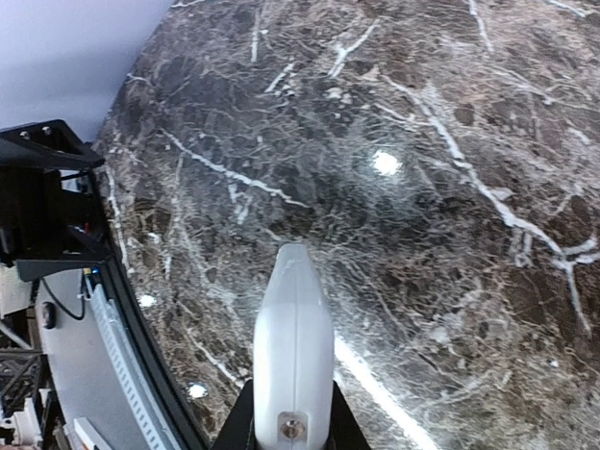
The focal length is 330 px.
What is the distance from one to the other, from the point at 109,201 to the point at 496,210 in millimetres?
532

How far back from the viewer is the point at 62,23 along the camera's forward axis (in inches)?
16.72

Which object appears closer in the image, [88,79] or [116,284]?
[116,284]

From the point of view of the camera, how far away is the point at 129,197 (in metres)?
0.437

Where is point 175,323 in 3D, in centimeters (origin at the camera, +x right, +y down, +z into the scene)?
(-13.5, 10.7, 33.1)

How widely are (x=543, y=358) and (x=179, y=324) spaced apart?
32.9 cm

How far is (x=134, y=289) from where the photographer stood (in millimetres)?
391

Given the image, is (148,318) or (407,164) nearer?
(407,164)

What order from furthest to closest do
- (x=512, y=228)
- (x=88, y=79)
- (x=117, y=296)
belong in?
1. (x=88, y=79)
2. (x=117, y=296)
3. (x=512, y=228)

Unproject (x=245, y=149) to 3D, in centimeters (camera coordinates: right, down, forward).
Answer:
(-5.2, -7.3, 31.0)

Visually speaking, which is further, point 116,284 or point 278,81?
point 116,284

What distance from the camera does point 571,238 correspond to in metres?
0.149

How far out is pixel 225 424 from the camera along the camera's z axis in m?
0.067

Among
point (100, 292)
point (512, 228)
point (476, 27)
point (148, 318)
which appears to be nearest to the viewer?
point (512, 228)

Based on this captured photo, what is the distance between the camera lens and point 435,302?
193mm

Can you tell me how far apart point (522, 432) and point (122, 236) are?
0.502 meters

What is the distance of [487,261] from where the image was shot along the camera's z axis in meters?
0.178

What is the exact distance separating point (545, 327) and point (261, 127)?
11.09 inches

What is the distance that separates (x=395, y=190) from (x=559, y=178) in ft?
0.367

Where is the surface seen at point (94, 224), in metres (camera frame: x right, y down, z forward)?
(-0.347, -0.001, 0.483)

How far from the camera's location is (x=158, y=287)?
1.178ft

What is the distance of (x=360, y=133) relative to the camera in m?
0.242

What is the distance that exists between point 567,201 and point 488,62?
0.111 metres
